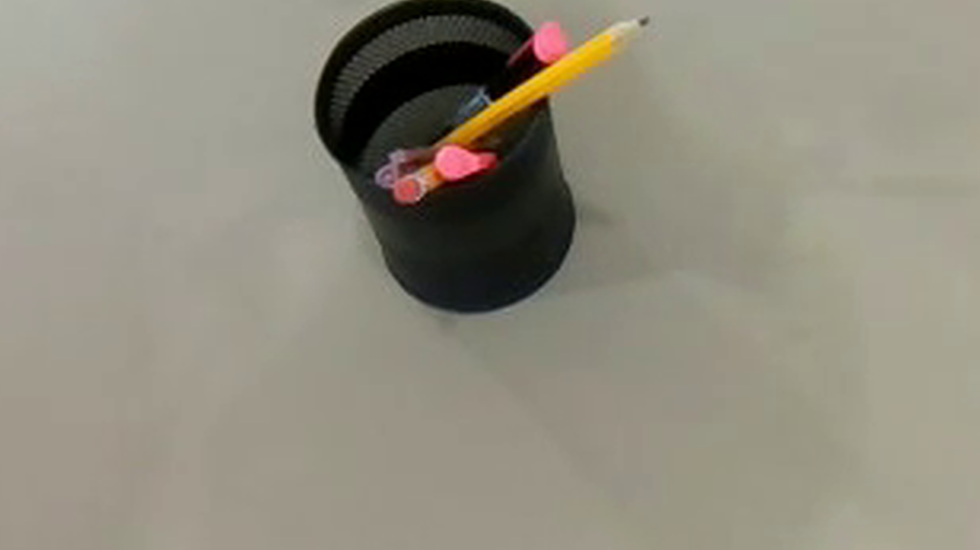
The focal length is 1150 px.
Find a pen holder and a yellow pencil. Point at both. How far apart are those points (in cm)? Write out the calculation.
Pen holder: pixel (478, 243), depth ≈ 41.5 cm
Yellow pencil: pixel (520, 100), depth ≈ 36.0 cm
Difference in the image plane ≈ 4.3 cm
Depth difference = 41.5 - 36.0 = 5.5 cm
Total distance = √(difference in the image plane² + depth difference²) = √(4.3² + 5.5²) = 7.0 cm
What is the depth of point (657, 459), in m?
0.43
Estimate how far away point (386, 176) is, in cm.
36.3
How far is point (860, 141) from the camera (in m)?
0.47
